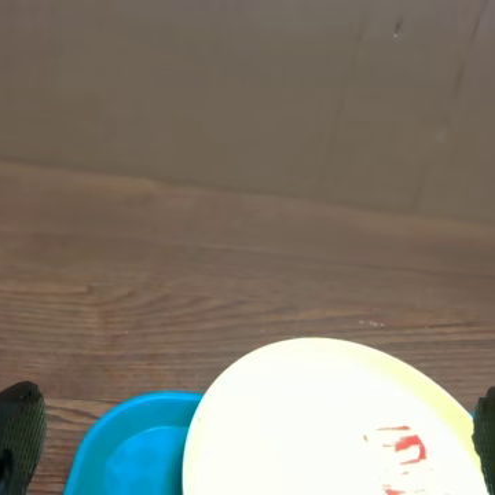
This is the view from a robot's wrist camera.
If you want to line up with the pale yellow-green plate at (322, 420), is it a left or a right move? right
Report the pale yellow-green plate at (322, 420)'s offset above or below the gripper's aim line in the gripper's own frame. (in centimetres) down 15.0
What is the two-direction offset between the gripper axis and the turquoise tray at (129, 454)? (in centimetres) left 7.5, then down 14.7
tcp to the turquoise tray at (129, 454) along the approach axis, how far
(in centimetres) 10.7
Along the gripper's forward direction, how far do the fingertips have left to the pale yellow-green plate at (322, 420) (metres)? 0.136
